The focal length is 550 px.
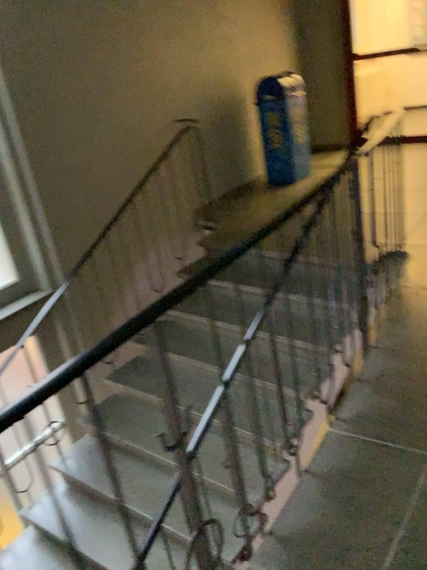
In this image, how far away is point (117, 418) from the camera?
3.95m

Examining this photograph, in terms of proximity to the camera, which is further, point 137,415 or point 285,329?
point 137,415

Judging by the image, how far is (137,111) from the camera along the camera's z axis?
15.4 feet

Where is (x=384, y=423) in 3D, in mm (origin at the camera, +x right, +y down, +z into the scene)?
(659, 533, 2113)

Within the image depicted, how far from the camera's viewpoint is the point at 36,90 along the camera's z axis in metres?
3.82

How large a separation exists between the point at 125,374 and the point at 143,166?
1844mm

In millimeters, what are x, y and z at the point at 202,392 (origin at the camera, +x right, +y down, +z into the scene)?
(-66, 673, 3443)

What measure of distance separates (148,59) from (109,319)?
2261 mm

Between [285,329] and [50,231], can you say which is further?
[50,231]

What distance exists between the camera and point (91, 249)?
14.3ft

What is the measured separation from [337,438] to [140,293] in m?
2.63

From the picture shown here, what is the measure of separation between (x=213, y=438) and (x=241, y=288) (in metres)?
1.36

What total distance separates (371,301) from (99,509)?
7.11ft

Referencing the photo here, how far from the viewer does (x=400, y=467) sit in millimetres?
1886

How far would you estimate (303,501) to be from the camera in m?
1.84

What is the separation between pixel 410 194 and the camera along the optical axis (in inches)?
184

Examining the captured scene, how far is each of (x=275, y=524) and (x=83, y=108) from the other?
11.2 ft

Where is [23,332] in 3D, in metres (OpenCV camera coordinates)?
(-1.37, 0.34, 3.95)

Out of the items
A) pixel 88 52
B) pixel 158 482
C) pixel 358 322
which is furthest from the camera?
pixel 88 52

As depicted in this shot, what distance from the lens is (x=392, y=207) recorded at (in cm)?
450

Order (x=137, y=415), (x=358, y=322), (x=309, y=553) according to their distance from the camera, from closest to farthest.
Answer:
(x=309, y=553), (x=358, y=322), (x=137, y=415)

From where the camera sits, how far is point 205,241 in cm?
470

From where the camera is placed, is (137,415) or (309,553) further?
(137,415)
